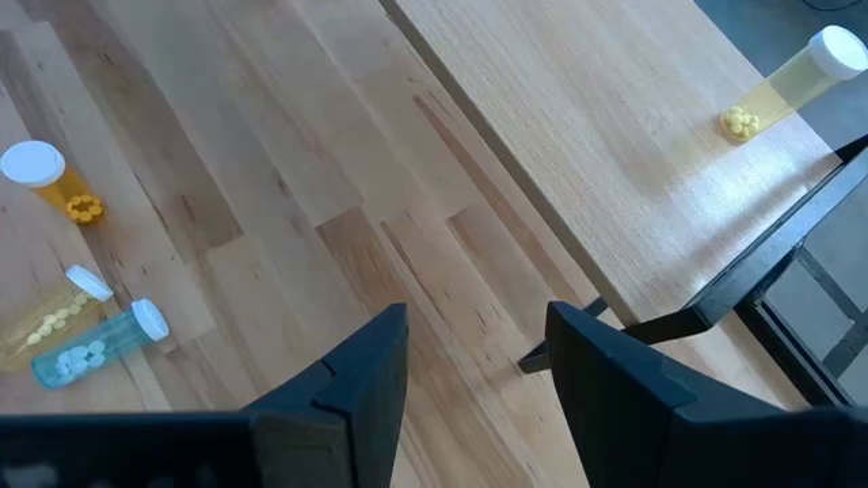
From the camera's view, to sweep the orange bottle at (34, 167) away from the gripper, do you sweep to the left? yes
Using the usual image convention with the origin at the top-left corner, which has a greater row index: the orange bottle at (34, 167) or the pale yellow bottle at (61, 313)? the pale yellow bottle
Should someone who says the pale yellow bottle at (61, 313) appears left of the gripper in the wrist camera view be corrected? no
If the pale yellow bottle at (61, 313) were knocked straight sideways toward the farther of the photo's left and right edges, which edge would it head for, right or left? right
